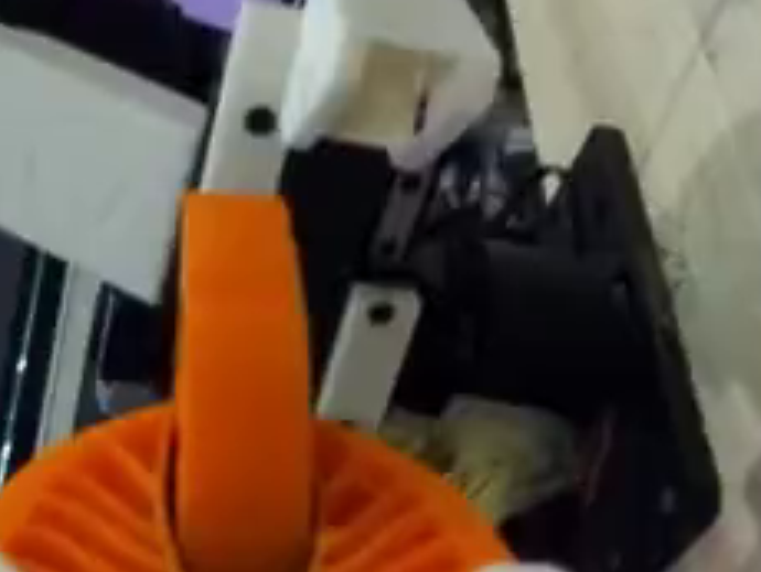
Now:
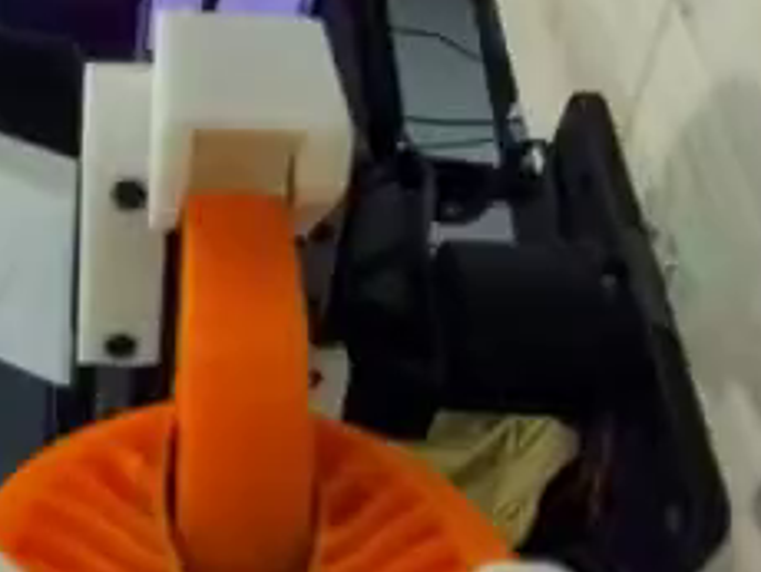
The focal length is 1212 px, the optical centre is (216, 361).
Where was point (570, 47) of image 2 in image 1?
[592, 86]
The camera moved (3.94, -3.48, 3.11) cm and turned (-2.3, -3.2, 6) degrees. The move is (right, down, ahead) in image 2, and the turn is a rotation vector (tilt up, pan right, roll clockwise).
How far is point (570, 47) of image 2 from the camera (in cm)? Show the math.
In image 1: (592, 86)
Lens distortion: small
Without the rotation = (592, 86) rotated by (2.3, 3.2, -6) degrees = (637, -14)
Shift in x = 637 − 570 = 67 px
Pixels from centre = 637 − 216 = 421 px
Depth = (focal length × move right − pixels from centre × move ahead) / shift = (1212 × 3.94 − 421 × 3.11) / 67 = (4775.28 − 1309.31) / 67 = 3465.97 / 67 = 51.7 cm
